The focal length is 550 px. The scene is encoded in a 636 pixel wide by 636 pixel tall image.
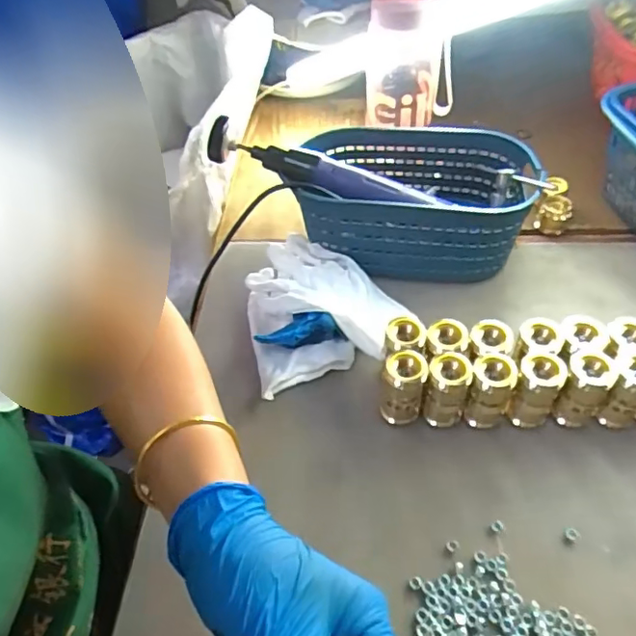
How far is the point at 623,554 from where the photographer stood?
37.0cm

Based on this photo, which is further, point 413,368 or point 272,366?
point 272,366

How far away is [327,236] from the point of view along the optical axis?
1.727 ft

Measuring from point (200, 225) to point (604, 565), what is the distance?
493 millimetres

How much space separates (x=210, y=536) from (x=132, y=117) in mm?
663

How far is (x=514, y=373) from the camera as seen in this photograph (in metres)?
0.399

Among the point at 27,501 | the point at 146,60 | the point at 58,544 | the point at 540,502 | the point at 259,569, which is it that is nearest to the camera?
the point at 259,569

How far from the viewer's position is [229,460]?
1.017ft

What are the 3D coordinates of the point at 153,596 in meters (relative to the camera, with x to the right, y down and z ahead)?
(-0.107, 0.182, 0.360)

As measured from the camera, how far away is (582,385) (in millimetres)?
408

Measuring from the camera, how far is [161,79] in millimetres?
735

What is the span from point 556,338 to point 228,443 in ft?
0.846

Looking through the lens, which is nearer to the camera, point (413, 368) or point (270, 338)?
point (413, 368)

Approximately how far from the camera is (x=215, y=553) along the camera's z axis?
0.822 ft

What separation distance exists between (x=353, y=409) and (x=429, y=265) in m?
0.158

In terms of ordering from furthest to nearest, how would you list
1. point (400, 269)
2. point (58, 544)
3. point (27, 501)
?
point (400, 269)
point (58, 544)
point (27, 501)

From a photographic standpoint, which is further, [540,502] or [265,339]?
[265,339]

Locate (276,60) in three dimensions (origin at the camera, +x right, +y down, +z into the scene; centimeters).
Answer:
(-5.9, -36.4, 78.0)

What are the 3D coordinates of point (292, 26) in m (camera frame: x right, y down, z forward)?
(-0.034, -0.384, 0.728)

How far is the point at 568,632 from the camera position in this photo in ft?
1.111

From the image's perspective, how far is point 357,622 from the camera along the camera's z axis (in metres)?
0.237

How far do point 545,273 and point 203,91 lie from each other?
54.3cm

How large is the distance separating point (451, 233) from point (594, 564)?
0.278 m
